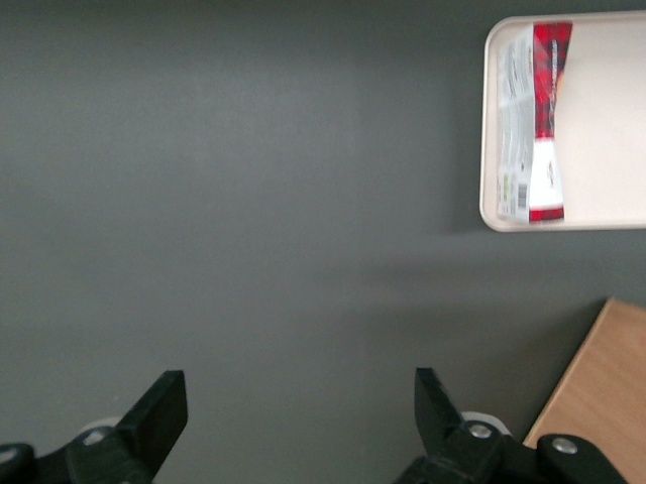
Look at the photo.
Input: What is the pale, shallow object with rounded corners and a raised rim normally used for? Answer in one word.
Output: Carrying
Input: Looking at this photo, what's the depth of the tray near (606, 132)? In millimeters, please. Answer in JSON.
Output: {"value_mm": 513}
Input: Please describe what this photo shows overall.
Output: A plain grey surface is seen from above, with a pale tray at the top right holding a narrow package in red tartan and white. A brown wooden item sits in the lower right corner. Two black gripper fingers reach in from the bottom edge.
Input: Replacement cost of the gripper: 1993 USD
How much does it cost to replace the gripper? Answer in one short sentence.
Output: Replacing the gripper costs 1993 USD.
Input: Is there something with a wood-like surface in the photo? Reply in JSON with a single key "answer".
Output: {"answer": "yes"}
